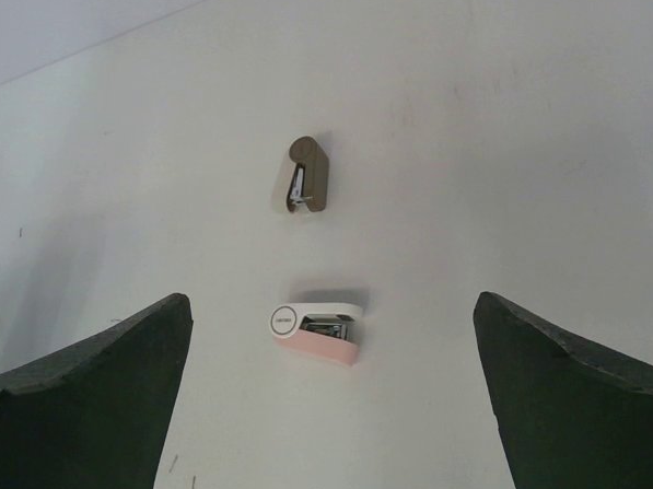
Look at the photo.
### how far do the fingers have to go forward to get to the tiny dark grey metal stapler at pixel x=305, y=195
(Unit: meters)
0.189 meters

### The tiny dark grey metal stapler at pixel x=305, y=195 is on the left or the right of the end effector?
left

